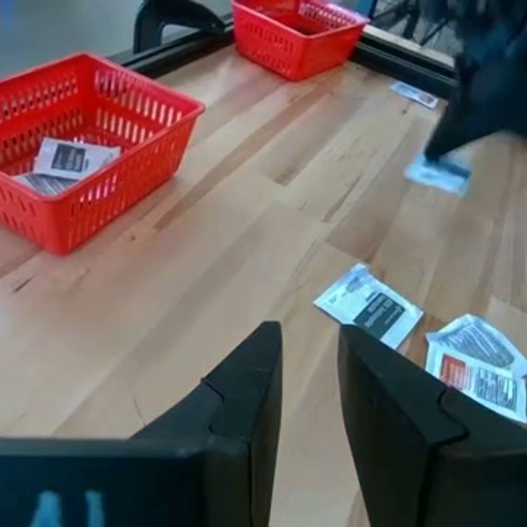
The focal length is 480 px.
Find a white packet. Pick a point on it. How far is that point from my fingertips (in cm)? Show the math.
Where the fingertips would meet: pixel (319, 351), depth ~ 11.0 cm
White packet: pixel (357, 300), depth ~ 31.7 cm
Forward = object depth - fingertip depth = 31.7 - 11.0 = 20.7 cm
Right of the fingertips ~ 4.5 cm
Down from the fingertips ~ 0.2 cm
Distance = sqrt(forward**2 + right**2 + down**2) = sqrt(20.7**2 + 4.5**2 + 0.2**2) = 21.2 cm
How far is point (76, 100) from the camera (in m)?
0.370
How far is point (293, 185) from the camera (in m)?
0.396
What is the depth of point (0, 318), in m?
0.250
